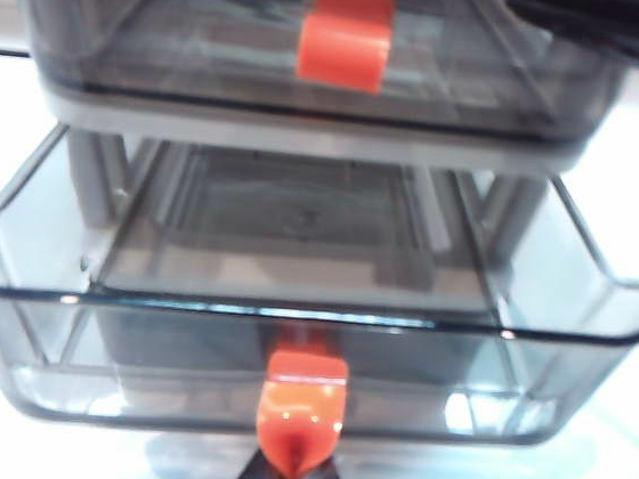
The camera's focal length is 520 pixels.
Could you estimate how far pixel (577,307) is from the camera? Approximately 229 mm.
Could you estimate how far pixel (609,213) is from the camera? Approximately 290 mm.
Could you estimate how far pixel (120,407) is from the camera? Approximately 169 mm.
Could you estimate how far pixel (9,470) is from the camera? Approximately 153 mm.
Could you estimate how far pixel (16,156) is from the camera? Approximately 266 mm.
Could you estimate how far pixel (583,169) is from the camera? Approximately 325 mm.
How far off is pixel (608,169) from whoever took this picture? Around 329 mm.
